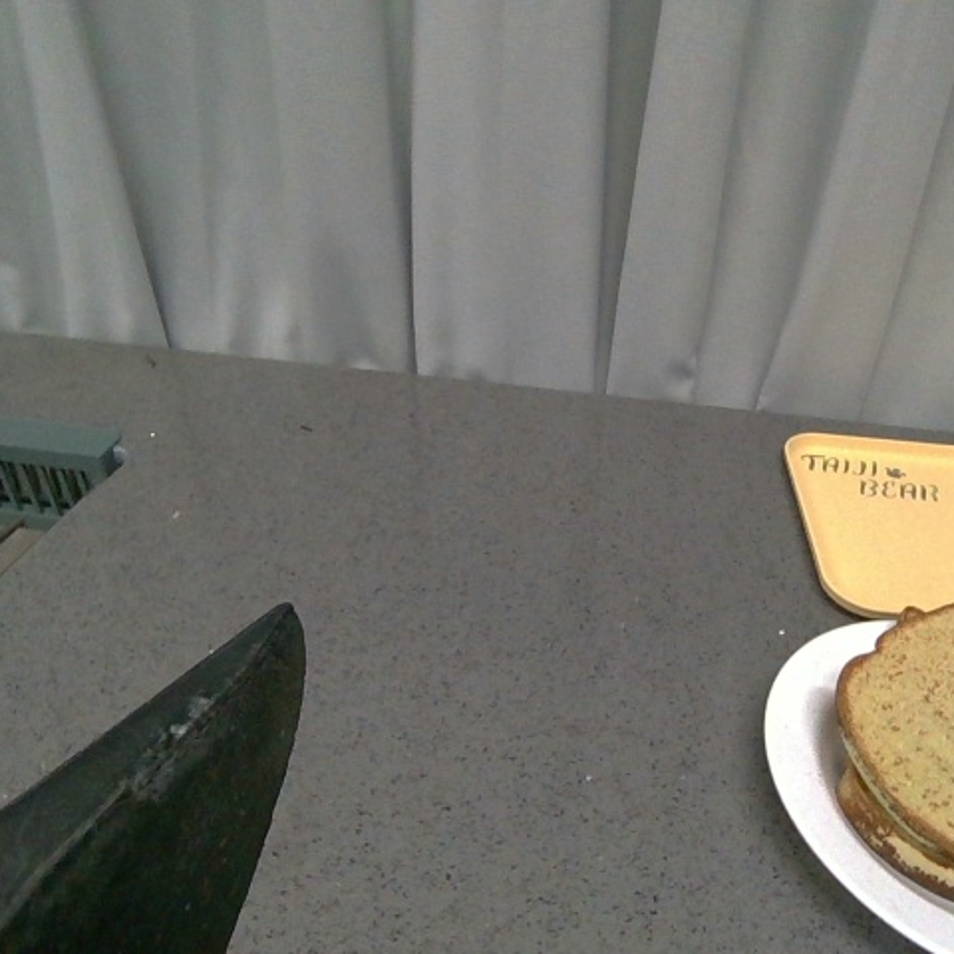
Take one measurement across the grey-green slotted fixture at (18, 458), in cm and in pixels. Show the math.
Physical size ≈ 8.6 cm
Edge pixels: (13, 519), (23, 418)
Size in pixels = √((23 - 13)² + (519 - 418)²) = 101 px
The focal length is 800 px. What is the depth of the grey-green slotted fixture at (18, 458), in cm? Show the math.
Depth = focal length × physical size / size in pixels = 800 × 8.6 / 101 = 68.1 cm
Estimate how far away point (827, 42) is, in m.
0.57
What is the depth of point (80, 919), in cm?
6.0
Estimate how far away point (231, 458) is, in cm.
63.4
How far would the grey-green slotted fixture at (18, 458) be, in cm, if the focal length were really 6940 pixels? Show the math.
Depth = focal length × physical size / size in pixels = 6940 × 8.6 / 101 = 590.9 cm
